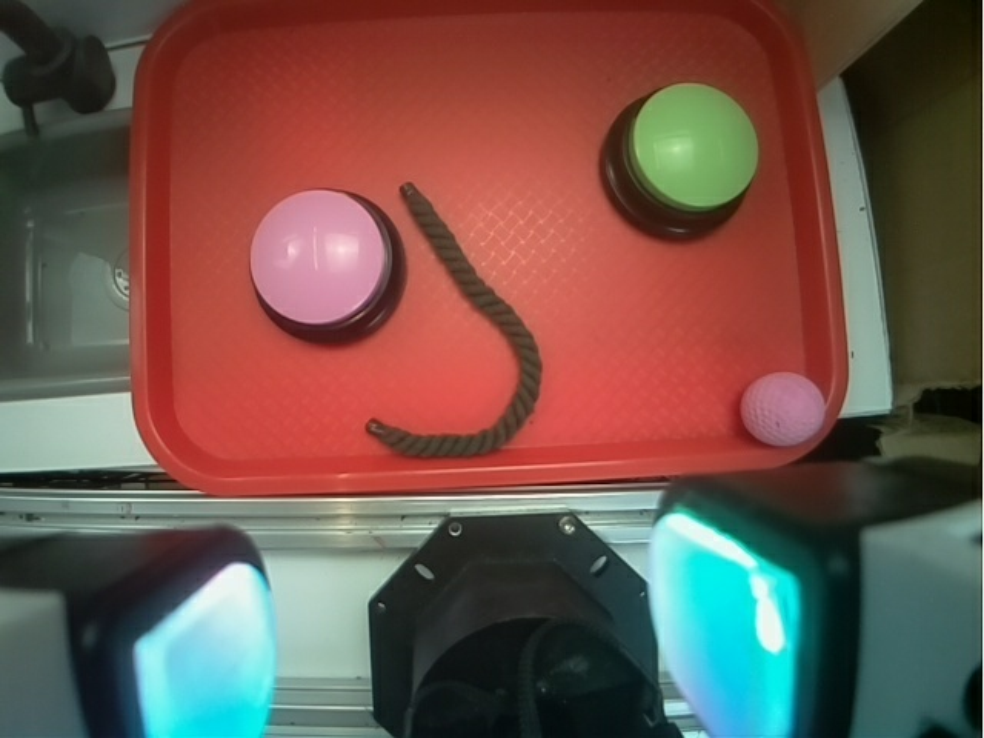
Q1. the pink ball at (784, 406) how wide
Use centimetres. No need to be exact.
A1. 4 cm

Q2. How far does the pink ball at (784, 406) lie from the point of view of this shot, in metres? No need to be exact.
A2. 0.26 m

